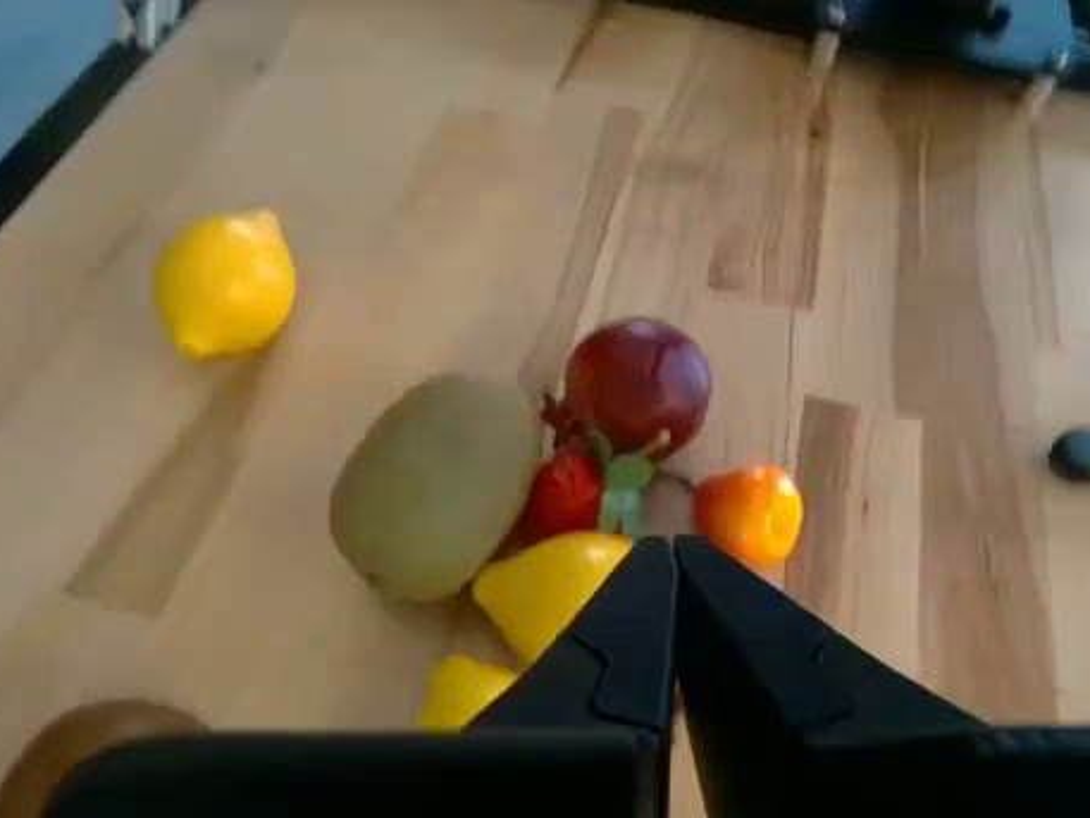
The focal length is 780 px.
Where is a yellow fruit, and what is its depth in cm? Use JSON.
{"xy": [225, 277], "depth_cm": 24.8}
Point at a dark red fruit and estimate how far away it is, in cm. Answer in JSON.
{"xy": [638, 368], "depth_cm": 23.3}
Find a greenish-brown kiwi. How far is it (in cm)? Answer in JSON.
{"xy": [432, 487], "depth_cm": 20.9}
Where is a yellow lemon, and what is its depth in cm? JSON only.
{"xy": [468, 680], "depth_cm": 19.8}
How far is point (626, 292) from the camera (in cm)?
30.0
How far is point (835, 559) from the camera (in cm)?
25.0
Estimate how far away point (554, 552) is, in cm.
20.9
